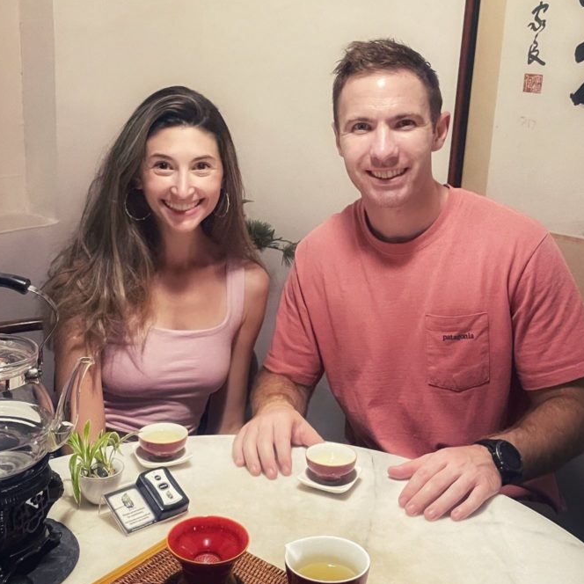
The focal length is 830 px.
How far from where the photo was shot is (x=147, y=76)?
2.48 metres

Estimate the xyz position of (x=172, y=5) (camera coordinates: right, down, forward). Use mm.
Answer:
(-352, -845, 2522)

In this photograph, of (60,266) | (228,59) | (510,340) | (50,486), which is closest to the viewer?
(50,486)

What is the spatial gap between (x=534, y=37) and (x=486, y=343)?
0.74 m

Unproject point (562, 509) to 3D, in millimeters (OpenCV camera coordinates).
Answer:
(590, 474, 1784)

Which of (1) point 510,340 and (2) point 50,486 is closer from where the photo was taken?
(2) point 50,486

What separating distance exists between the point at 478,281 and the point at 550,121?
1.58ft

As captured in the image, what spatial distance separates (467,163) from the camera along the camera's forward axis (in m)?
2.12

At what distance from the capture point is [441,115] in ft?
5.94

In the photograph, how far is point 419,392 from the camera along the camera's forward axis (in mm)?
1794

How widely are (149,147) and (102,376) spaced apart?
533 mm

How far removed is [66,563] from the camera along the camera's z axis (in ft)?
3.78

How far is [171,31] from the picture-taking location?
254 centimetres

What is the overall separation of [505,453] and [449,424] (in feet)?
1.04

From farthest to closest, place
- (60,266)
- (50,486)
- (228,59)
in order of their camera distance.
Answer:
1. (228,59)
2. (60,266)
3. (50,486)

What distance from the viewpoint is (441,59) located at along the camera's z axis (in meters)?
2.15

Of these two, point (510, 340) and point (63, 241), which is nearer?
point (510, 340)

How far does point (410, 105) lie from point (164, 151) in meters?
0.56

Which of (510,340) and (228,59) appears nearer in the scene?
(510,340)

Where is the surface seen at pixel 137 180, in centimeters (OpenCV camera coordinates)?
(-36, -26, 196)

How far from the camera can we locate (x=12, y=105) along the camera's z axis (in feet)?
7.56

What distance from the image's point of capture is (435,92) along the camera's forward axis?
1783 mm

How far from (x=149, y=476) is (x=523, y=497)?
0.83m
